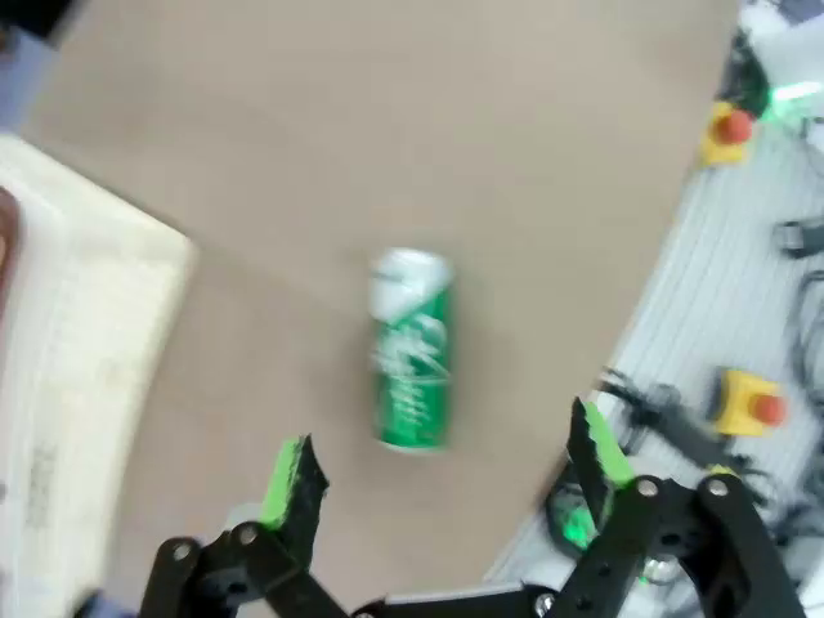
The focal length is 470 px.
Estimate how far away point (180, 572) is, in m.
0.083
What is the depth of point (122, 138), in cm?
32.6
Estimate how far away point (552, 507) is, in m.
0.484
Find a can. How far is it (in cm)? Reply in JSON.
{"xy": [410, 277], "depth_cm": 30.9}
